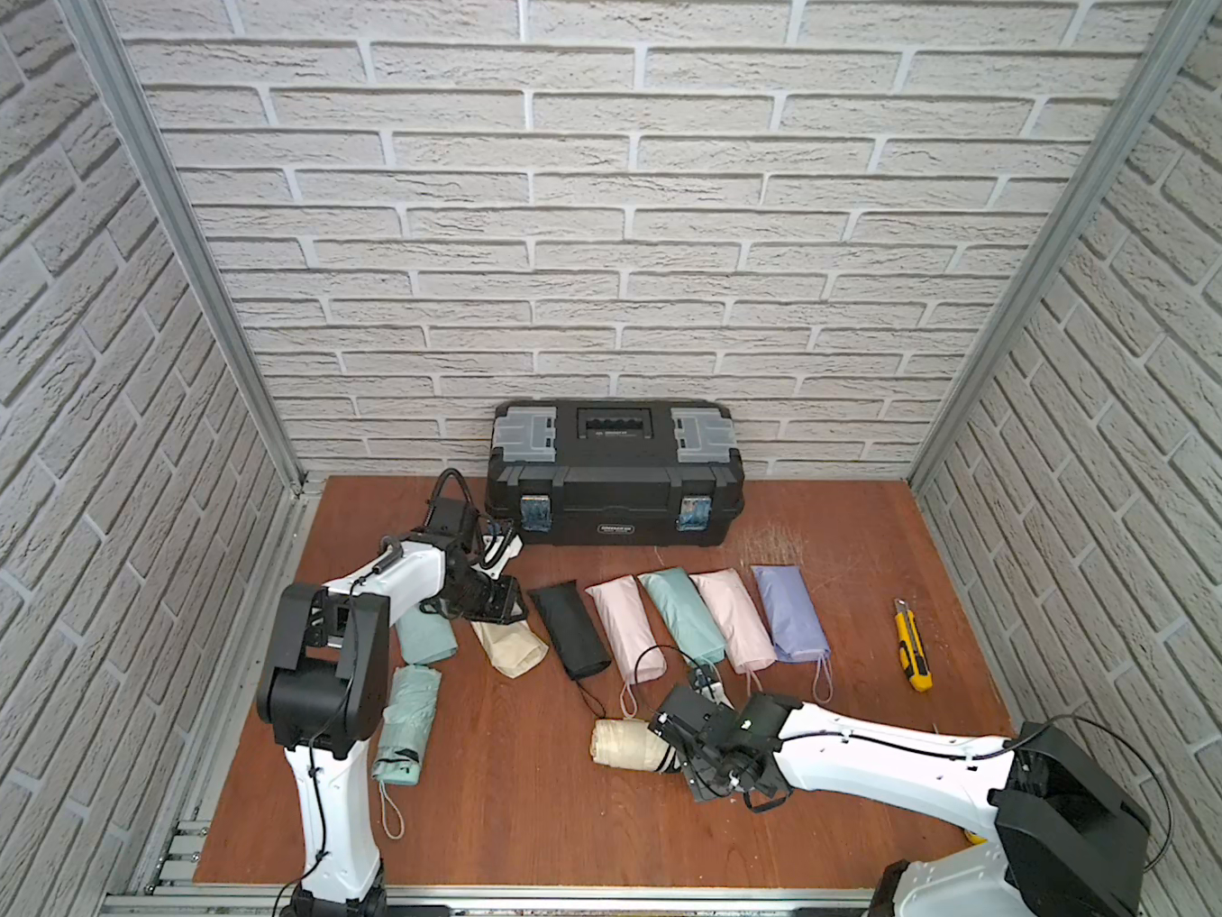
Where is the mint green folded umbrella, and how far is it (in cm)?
(414, 691), 91.0 cm
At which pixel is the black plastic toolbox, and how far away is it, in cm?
(559, 472), 99.9 cm
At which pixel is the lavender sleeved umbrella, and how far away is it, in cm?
(797, 632), 99.4 cm
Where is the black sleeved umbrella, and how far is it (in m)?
(564, 612), 1.016 m
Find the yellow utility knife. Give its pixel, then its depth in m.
(913, 655), 0.981 m
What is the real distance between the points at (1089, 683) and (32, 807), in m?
1.245
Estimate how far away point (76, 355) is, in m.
0.711
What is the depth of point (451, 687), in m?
0.964
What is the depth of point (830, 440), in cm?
121.3
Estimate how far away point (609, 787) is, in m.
0.871
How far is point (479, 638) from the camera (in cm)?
99.8
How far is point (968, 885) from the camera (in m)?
0.548
